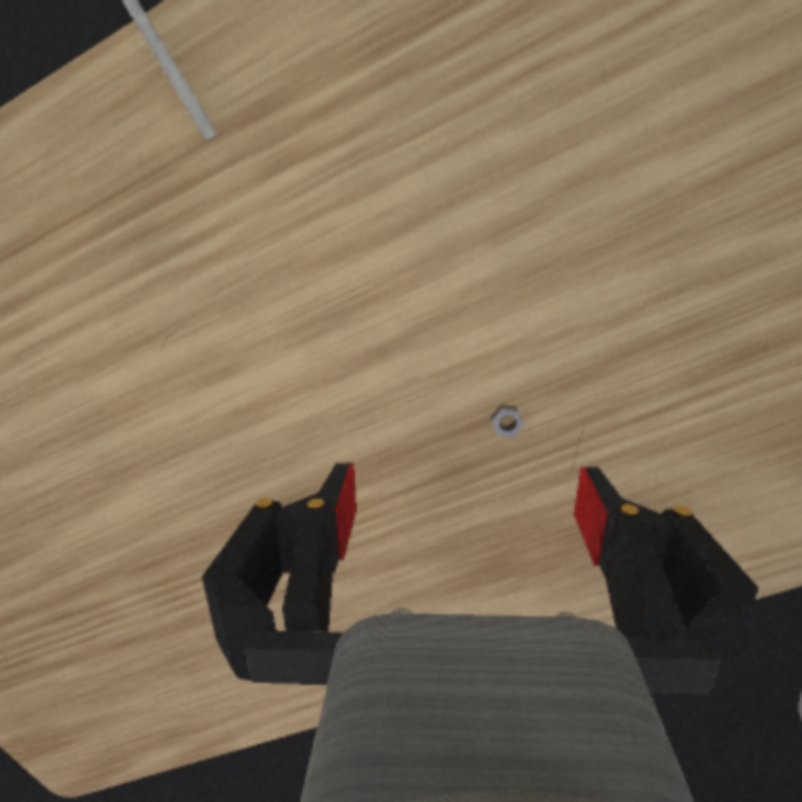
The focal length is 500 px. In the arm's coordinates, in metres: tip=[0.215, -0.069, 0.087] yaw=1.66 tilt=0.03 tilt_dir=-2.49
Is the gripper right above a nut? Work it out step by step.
Nut: at (510, 427)
Where the gripper would land: (461, 417)
Offset right in the image ≈ 0.023 m
Offset up in the image ≈ -0.003 m
Image right, in the arm's axes = (cos(yaw), sin(yaw)) = (cos(1.66), sin(1.66)) = (-0.089, 0.996)
Image up, in the arm's axes = (-sin(yaw), cos(yaw)) = (-0.996, -0.089)
Move = offset right · image right + offset up · image up = 0.023 · (-0.089, 0.996) + (-0.003) · (-0.996, -0.089) = (0.001, 0.023) m
Target = tip + move = (0.215, -0.069) + (0.001, 0.023) = (0.216, -0.046) m
Length of the move = √(0.001² + 0.023²) = 0.023 m
Lined up (within 0.02 m)? 0.023 ≥ 0.02, so no
